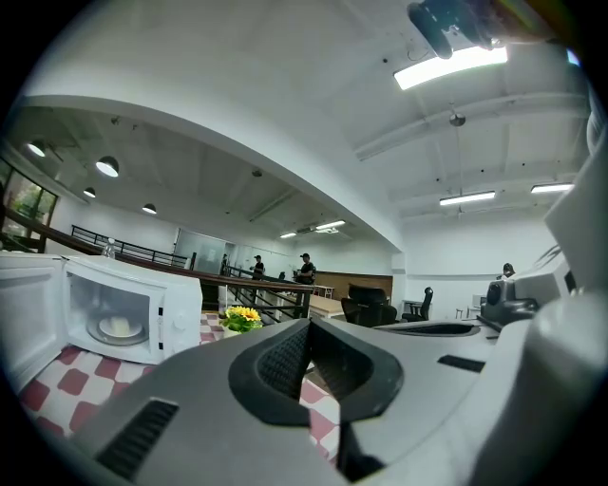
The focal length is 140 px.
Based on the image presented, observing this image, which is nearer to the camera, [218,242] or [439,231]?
[439,231]

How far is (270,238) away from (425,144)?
512.8 cm

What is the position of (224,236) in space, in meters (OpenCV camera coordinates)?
(-2.694, -0.281, 4.427)

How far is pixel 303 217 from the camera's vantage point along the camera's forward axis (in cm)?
461.6

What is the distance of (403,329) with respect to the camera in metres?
0.103

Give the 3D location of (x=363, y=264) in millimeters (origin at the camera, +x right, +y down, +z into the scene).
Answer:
(1795, 596, 4266)

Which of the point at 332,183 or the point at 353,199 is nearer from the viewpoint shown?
the point at 332,183

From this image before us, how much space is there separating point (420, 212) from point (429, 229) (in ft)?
1.654

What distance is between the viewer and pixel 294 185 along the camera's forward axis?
1618 millimetres

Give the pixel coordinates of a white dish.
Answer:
[109,329]

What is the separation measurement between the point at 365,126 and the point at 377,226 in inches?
67.01

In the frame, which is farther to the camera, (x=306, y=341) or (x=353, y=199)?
(x=353, y=199)

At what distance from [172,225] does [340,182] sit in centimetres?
505.0

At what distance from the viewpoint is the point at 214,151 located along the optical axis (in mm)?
2152

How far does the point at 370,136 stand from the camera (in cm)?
184.3

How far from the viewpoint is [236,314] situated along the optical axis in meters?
0.518

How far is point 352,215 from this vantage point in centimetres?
215.6

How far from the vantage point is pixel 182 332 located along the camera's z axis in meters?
0.261
